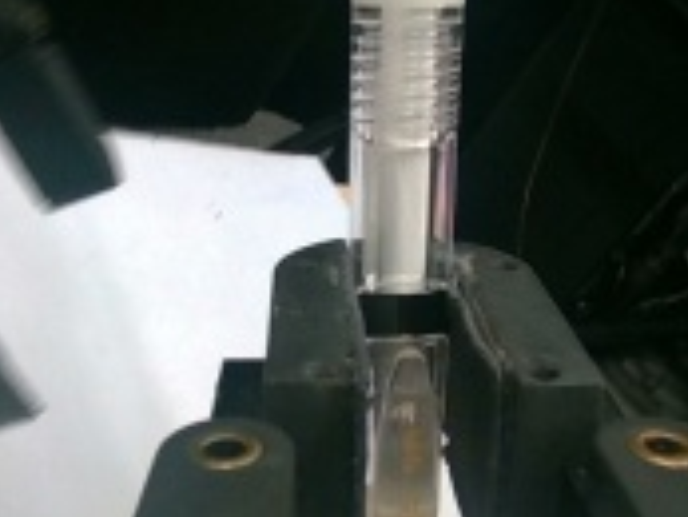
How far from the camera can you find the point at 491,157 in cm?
151.1

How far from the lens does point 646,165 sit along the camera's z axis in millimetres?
1428

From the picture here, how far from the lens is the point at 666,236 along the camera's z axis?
70.60 inches

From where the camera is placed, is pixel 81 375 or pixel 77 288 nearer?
pixel 81 375

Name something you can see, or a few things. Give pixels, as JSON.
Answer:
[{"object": "pen", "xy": [403, 188]}]

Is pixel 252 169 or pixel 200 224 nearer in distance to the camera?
pixel 200 224

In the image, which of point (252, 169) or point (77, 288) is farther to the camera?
point (252, 169)

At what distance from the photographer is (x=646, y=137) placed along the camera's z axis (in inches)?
55.73

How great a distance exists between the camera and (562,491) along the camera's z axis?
7.7 centimetres

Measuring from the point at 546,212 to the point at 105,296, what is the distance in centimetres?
122.3

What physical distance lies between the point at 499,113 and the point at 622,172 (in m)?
0.227

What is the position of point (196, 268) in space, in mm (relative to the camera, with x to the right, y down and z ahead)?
(-73, 5, 424)

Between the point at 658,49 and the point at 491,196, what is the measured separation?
14.18 inches

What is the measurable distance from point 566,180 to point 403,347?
143.9cm

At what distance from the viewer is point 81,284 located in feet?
1.239

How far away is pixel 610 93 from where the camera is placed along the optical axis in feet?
4.642

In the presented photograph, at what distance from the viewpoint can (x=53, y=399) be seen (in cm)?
32.5

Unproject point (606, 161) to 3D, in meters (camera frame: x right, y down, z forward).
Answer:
(0.434, -0.161, 1.447)
